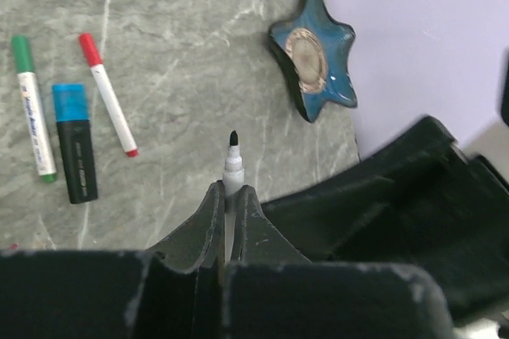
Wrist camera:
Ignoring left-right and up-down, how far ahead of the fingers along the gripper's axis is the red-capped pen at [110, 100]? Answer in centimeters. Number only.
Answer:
16.8
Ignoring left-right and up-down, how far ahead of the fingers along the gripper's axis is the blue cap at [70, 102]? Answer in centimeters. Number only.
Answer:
14.1
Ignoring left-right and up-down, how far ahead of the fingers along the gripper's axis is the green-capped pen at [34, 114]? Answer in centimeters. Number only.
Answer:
12.4
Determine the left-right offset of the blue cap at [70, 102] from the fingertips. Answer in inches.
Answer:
left by 6.0
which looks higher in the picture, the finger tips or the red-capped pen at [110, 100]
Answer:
The red-capped pen at [110, 100].
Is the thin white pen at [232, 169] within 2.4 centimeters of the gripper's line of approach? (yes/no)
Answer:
Yes.
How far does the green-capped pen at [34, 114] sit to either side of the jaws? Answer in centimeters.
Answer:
left by 17.7
